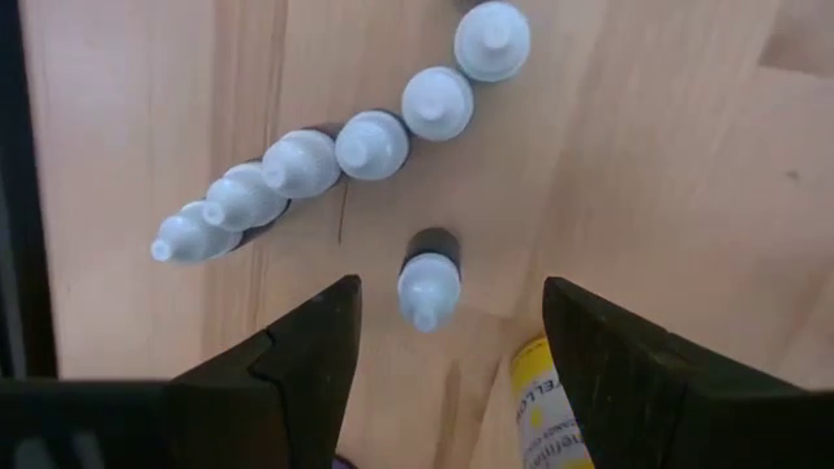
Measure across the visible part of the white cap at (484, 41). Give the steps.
Real size ≈ 1.6 cm
Edge pixels: (455, 41), (529, 41)
Size in the image = 529 − 455 = 74 px
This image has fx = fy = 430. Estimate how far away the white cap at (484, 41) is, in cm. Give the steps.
Distance = focal length × real size ÷ size in the image = 430 × 1.6 ÷ 74 = 9.3 cm
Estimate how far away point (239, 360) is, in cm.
6.5
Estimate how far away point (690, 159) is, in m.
0.13
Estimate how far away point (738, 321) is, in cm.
14.4
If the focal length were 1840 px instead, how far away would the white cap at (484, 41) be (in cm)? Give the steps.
Distance = focal length × real size ÷ size in the image = 1840 × 1.6 ÷ 74 = 39.8 cm
